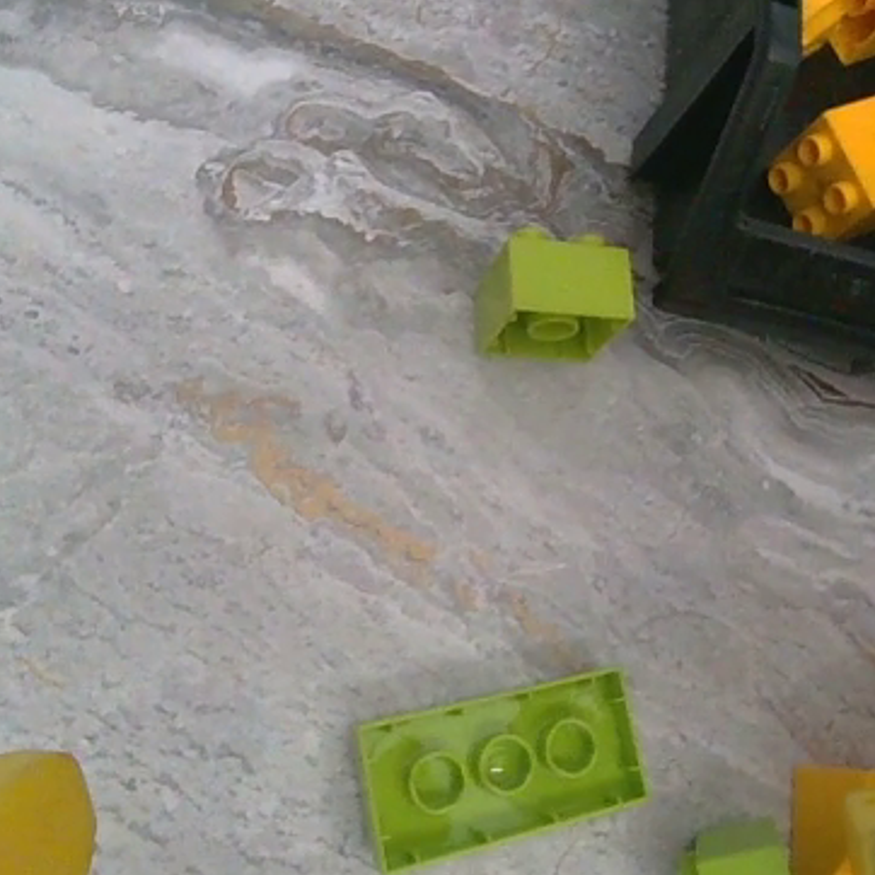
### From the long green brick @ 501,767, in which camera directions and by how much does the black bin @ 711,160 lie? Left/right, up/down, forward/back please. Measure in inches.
Right 2.0 inches, up 5.7 inches, forward 0.9 inches.

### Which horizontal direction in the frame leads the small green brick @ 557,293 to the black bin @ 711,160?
Right.

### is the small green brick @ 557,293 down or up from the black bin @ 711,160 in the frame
Down.

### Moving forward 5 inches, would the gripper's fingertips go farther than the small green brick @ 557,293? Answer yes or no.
No.

